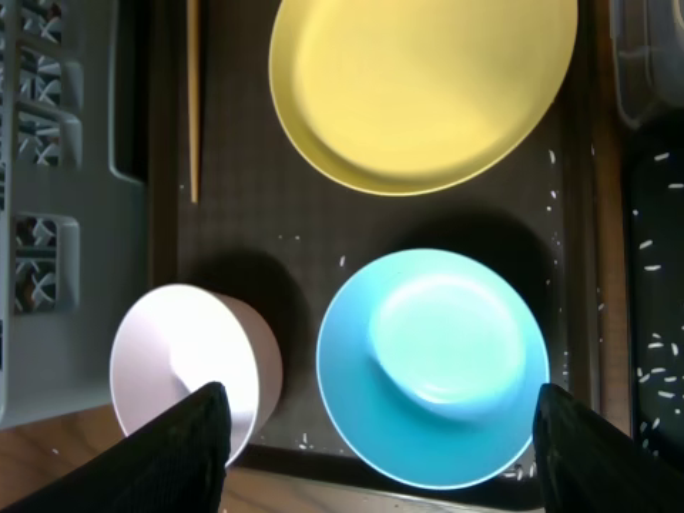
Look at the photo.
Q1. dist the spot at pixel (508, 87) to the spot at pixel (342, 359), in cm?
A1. 18.2 cm

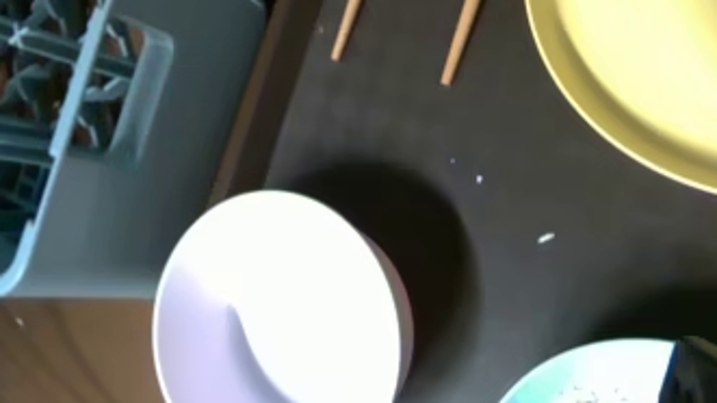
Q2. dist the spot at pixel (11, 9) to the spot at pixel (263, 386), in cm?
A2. 28.1 cm

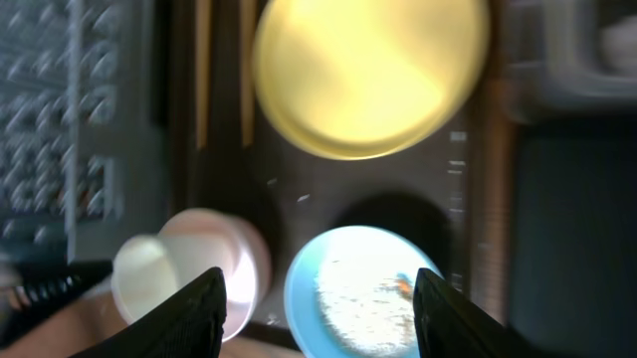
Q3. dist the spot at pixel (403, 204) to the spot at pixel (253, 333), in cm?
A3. 19.6 cm

